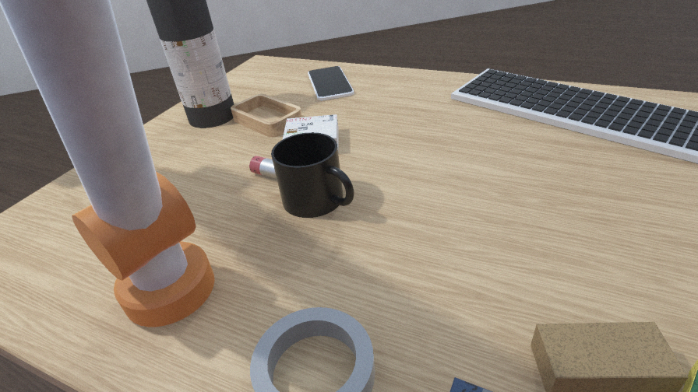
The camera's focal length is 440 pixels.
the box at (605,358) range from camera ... 0.339 m
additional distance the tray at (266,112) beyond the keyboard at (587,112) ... 0.127 m
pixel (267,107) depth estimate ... 0.822 m
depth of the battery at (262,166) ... 0.625 m
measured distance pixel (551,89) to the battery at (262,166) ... 0.509 m
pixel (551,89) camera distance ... 0.751 m
